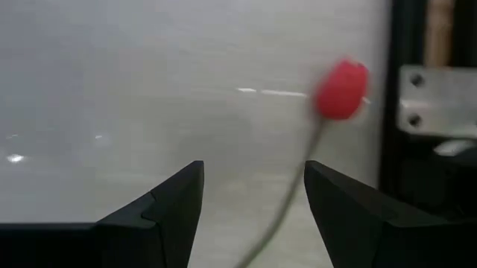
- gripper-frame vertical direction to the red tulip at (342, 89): Up.
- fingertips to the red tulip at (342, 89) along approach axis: 9 cm.
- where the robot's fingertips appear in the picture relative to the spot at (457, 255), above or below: Above.
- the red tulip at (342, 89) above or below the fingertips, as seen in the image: Above.
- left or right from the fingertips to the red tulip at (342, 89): Right.
